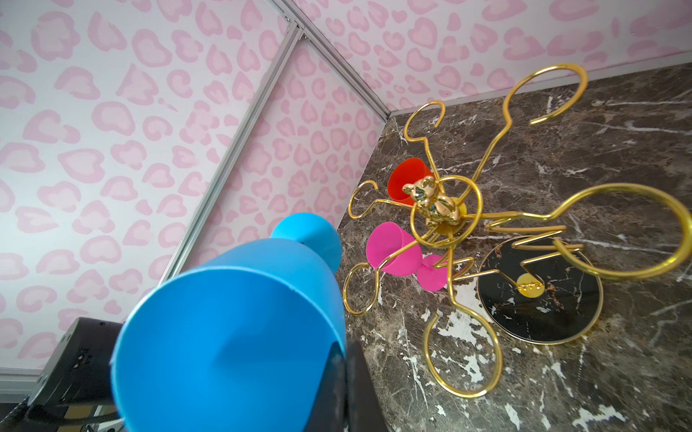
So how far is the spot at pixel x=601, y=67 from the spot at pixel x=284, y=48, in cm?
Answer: 71cm
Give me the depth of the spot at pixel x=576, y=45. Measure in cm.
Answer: 44cm
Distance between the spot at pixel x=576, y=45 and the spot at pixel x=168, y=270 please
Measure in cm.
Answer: 99cm
